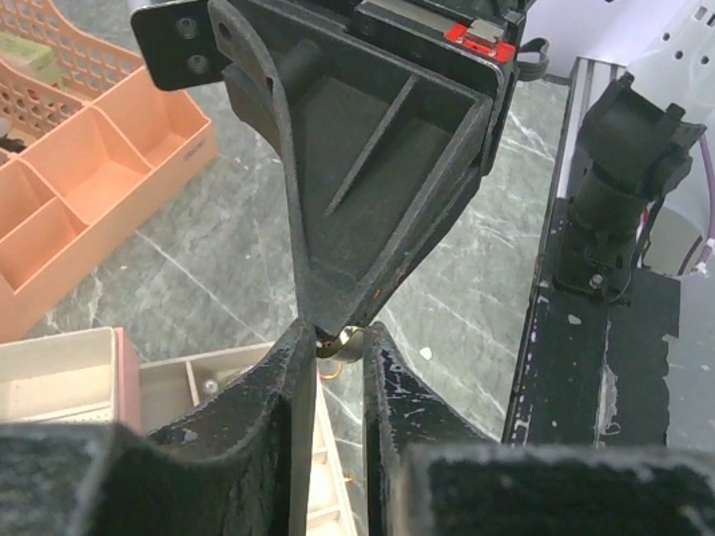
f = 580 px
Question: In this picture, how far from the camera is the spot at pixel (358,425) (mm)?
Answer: It's roughly 429mm from the lens.

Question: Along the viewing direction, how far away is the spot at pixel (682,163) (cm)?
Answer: Close to 44.0cm.

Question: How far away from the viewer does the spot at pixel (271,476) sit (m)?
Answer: The depth is 0.070m.

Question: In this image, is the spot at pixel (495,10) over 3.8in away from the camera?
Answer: Yes

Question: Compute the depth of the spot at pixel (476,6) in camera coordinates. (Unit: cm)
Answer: I'd estimate 19.3cm.

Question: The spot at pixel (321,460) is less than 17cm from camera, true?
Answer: No

